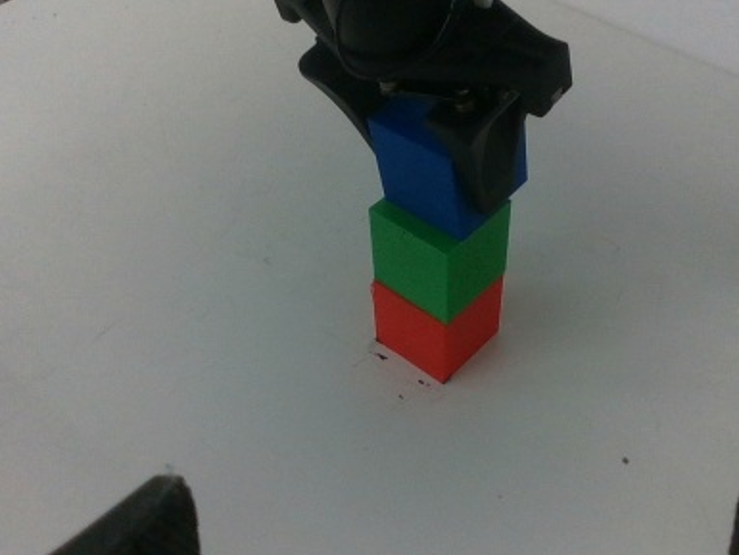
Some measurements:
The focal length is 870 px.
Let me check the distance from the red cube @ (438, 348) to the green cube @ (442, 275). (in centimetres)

About 5.8 centimeters.

